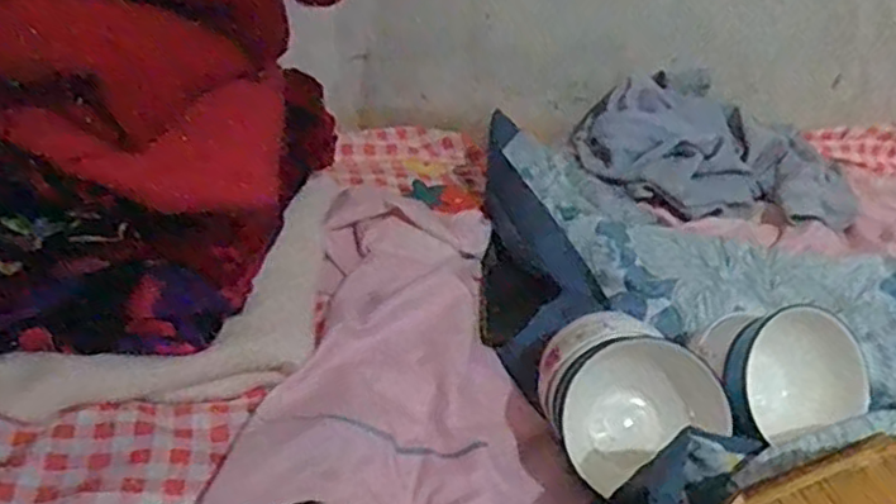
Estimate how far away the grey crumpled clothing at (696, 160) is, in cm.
103.2
